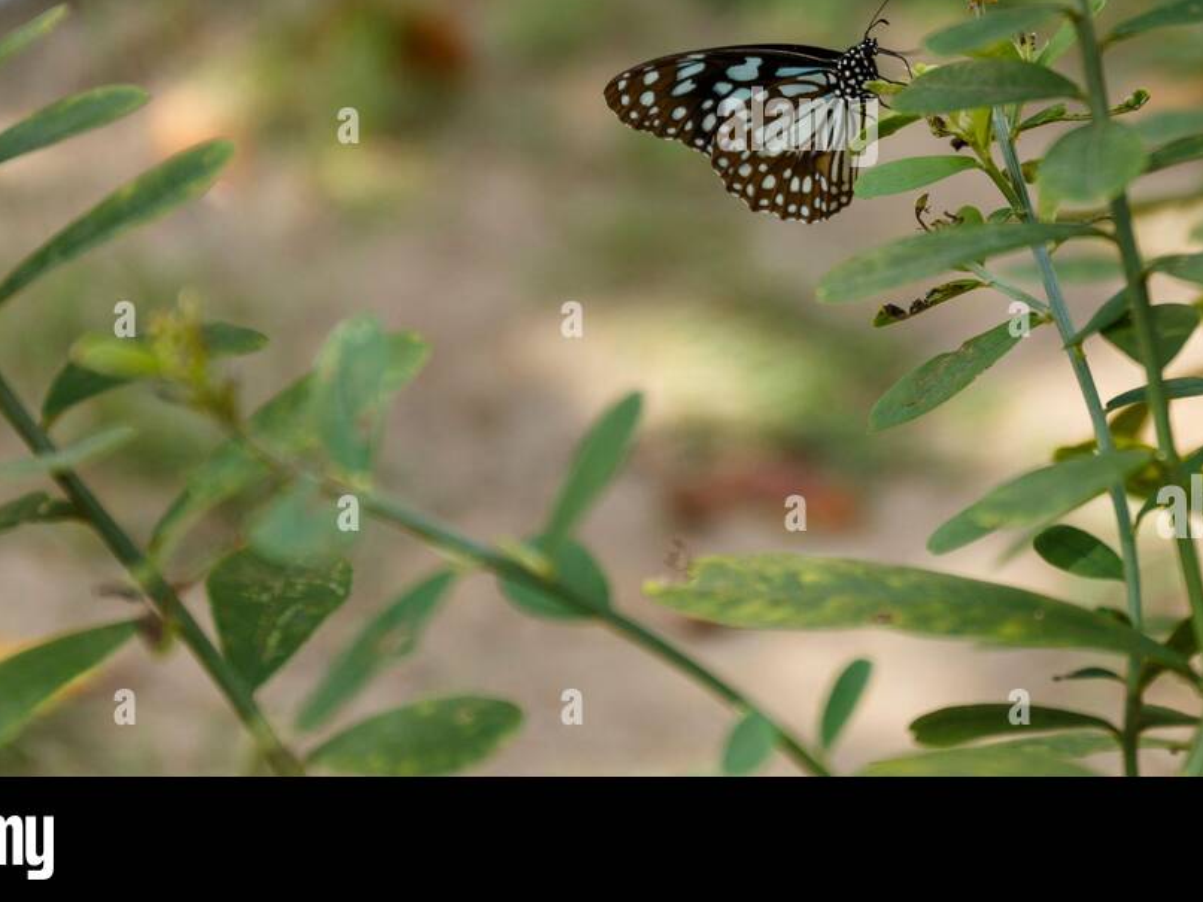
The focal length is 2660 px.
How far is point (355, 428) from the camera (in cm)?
42.3
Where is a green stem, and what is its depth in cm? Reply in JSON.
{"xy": [1099, 90], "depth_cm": 48.5}
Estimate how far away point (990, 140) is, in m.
0.522
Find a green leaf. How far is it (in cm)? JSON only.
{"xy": [889, 604], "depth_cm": 45.2}
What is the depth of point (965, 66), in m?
0.482
